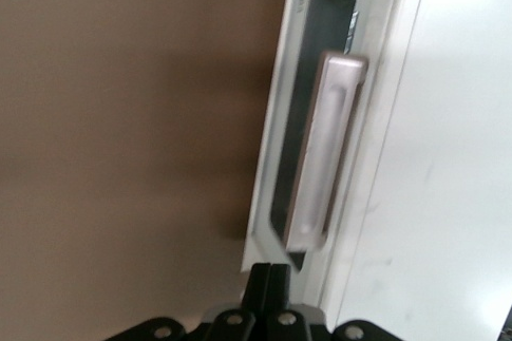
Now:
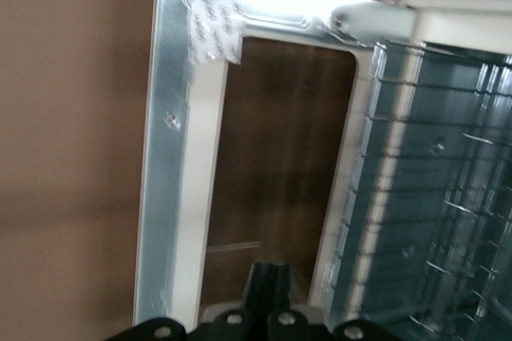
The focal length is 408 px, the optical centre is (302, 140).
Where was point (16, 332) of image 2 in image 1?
[9, 181]
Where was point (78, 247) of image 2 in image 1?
[54, 121]
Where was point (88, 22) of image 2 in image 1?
out of view
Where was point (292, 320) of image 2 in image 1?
on the gripper
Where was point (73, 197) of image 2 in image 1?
[49, 81]
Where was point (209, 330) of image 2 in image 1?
on the gripper
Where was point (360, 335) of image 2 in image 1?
on the gripper
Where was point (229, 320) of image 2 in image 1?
on the gripper
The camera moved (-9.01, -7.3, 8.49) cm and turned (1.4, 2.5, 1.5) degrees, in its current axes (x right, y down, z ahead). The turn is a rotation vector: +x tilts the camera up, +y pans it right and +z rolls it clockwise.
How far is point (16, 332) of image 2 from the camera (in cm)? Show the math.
Match in image 1: (9, 181)
Lens distortion: small
Without the rotation = (9, 181) rotated by (-1.4, -2.5, -1.5) degrees = (-18, 201)
Disparity in y = 201 − 332 = -131 px
Pixels from centre = 201 − 140 = 61 px
Depth = (focal length × move down − pixels from centre × move ahead) / disparity = (408 × (-7.3) − 61 × 8.49) / (-131) = (-2978.4 − 517.89) / (-131) = -3496.29 / (-131) = 26.7 cm
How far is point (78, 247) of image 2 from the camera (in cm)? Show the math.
Match in image 1: (54, 121)
Lens distortion: small
Without the rotation = (54, 121) rotated by (-1.4, -2.5, -1.5) degrees = (29, 137)
Disparity in y = 137 − 247 = -110 px
Pixels from centre = 137 − 140 = -3 px
Depth = (focal length × move down − pixels from centre × move ahead) / disparity = (408 × (-7.3) − (-3) × 8.49) / (-110) = (-2978.4 − (-25.47)) / (-110) = -2952.93 / (-110) = 26.8 cm
